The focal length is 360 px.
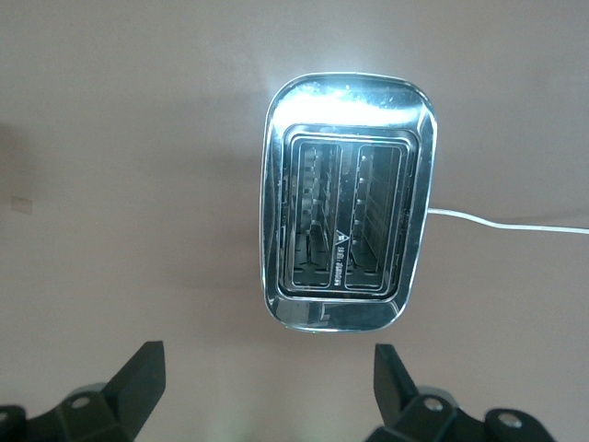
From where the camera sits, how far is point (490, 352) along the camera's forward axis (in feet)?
1.94

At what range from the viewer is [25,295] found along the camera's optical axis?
1.822 feet

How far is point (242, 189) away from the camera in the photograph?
50.6 centimetres

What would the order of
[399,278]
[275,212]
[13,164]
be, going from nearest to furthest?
[275,212] < [399,278] < [13,164]

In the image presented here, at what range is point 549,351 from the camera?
0.59 m

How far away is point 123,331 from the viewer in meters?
0.58

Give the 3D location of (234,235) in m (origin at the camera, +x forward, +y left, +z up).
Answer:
(0.527, 0.092, -0.019)

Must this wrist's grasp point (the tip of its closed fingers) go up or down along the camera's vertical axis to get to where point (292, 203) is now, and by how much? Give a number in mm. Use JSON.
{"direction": "up", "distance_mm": 78}

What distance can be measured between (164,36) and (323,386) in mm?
583

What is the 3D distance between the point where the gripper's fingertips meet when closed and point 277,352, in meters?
0.45

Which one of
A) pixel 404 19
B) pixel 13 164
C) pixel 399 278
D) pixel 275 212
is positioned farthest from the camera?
pixel 13 164

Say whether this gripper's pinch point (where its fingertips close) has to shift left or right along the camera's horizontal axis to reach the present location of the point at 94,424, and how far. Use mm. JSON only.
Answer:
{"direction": "left", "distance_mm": 45}

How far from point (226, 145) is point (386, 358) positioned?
16.05 inches

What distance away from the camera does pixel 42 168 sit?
49.6 cm

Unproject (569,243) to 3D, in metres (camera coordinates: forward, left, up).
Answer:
(0.531, -0.410, -0.032)

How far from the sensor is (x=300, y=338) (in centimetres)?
58.1

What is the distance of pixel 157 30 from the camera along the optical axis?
1.461 ft

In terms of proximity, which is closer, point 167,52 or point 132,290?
point 167,52

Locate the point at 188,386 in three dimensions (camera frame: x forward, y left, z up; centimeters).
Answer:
(61.0, 18.7, -28.2)

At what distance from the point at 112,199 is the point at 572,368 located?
791 millimetres

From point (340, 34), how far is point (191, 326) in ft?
1.57

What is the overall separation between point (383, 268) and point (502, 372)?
418 mm

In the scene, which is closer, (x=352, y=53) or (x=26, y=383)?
(x=352, y=53)

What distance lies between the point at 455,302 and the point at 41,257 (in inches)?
25.31

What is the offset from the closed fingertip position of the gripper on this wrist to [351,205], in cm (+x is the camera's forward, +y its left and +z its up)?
(16.5, -6.1, 7.5)

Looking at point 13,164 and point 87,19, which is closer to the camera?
point 87,19

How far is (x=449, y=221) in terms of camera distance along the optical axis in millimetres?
521
